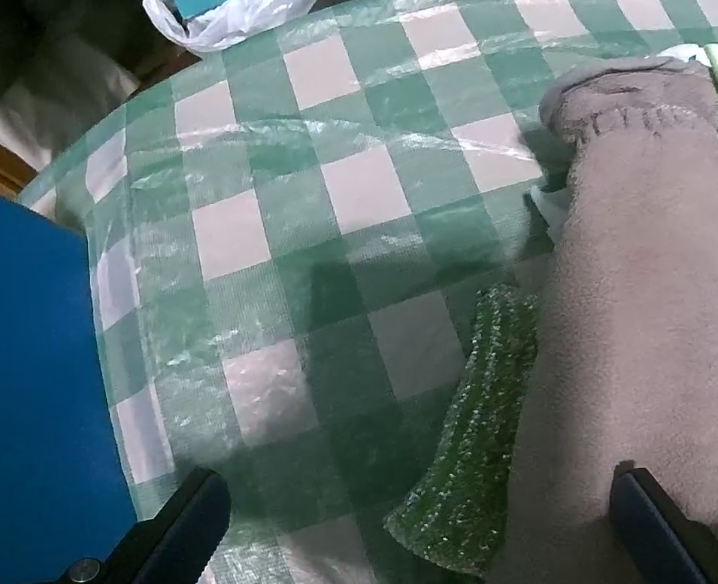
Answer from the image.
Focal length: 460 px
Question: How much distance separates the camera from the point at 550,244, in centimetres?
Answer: 17.3 cm

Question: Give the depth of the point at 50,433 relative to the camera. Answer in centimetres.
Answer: 14.2 cm

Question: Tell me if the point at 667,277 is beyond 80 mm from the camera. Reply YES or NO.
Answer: YES

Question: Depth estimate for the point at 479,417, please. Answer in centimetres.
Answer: 14.1 cm

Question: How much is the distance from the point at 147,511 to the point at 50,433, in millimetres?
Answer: 52 mm

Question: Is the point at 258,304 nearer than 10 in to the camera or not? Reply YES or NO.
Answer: YES

